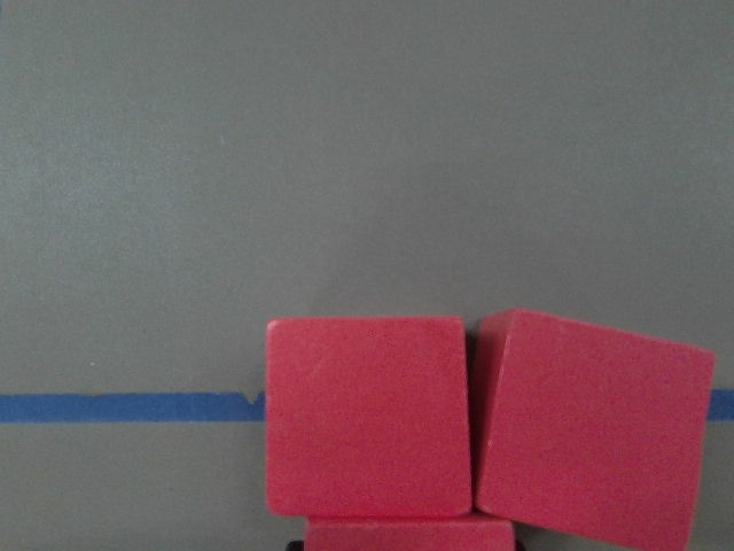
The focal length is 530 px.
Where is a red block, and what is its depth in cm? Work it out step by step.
Pixel: (475, 533)
Opposite edges: (306, 532), (513, 532)
Size in pixels = 513 − 306 = 207 px
Actual size ≈ 5.3 cm
Distance = focal length × actual size / size in pixels = 530 × 5.3 / 207 = 13.6 cm
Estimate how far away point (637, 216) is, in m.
0.183
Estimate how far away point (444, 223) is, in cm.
18.7
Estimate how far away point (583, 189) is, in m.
0.185
